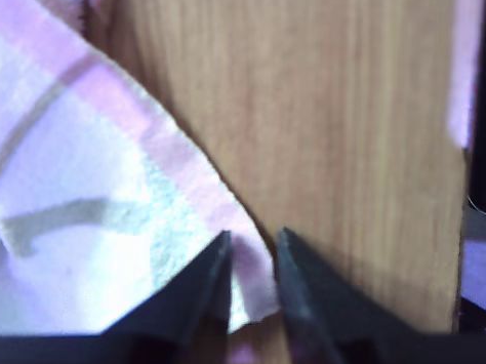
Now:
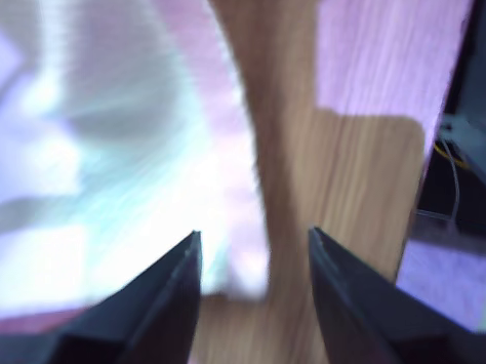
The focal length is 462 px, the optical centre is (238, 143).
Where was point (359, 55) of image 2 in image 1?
[351, 198]
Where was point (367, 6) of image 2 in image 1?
[350, 146]
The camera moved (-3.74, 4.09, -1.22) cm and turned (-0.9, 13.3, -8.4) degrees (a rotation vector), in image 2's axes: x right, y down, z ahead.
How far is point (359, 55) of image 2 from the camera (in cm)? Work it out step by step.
In image 1: (351, 198)
Lens distortion: small
Without the rotation = (351, 198) rotated by (0.9, -13.3, 8.4) degrees = (233, 197)
Parallax in y = 197 - 55 = 142 px
Pixels from centre = 197 - 143 = 54 px
Depth = (focal length * move down - pixels from centre * move ahead) / parallax = (462 * 4.09 - 54 * (-1.22)) / 142 = (1889.58 - (-65.88)) / 142 = 1955.46 / 142 = 13.8 cm
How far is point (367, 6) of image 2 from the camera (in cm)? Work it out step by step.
In image 1: (350, 146)
Lens distortion: small
Without the rotation = (350, 146) rotated by (0.9, -13.3, 8.4) degrees = (240, 147)
Parallax in y = 147 - 6 = 141 px
Pixels from centre = 147 - 143 = 4 px
Depth = (focal length * move down - pixels from centre * move ahead) / parallax = (462 * 4.09 - 4 * (-1.22)) / 141 = (1889.58 - (-4.88)) / 141 = 1894.46 / 141 = 13.4 cm
